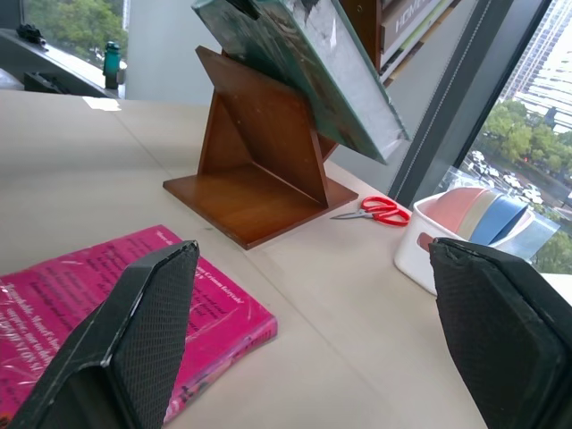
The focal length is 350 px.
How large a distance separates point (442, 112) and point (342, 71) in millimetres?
697

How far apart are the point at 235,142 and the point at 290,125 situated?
14.9cm

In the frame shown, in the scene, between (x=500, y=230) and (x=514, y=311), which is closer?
(x=514, y=311)

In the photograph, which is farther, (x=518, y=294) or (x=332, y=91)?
(x=332, y=91)

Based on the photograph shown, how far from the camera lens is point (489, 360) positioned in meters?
0.072

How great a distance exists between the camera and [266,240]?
0.439 m

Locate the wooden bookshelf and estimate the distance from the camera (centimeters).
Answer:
(258, 170), 59.3 centimeters

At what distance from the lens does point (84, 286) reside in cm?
26.7

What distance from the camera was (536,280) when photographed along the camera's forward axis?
0.230 feet

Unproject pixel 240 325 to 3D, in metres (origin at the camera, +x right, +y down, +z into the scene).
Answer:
(-0.032, 0.091, 0.284)

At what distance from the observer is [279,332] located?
0.320 metres

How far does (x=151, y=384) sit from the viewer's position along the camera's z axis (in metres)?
0.069

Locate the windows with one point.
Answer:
(500, 98)

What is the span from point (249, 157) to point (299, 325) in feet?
1.104

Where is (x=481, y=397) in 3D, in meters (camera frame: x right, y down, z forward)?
(0.043, 0.040, 0.075)

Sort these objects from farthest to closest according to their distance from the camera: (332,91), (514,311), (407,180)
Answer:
(407,180), (332,91), (514,311)

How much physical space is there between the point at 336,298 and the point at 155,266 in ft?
1.079

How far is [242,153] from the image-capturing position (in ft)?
1.882

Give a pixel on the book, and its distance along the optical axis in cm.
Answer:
(304, 63), 31.0 cm

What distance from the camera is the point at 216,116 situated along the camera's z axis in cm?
49.9
